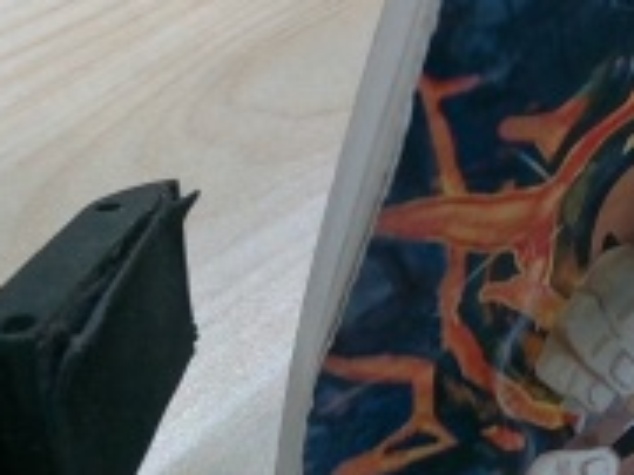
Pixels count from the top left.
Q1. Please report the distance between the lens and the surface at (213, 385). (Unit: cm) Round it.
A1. ~15 cm

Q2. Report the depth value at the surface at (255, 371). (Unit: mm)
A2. ~147 mm

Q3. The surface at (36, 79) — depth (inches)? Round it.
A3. ~7 in

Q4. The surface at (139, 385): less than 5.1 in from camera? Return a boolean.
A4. true

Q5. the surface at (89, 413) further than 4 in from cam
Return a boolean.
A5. false

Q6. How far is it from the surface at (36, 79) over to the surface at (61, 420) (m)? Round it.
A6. ~0.13 m

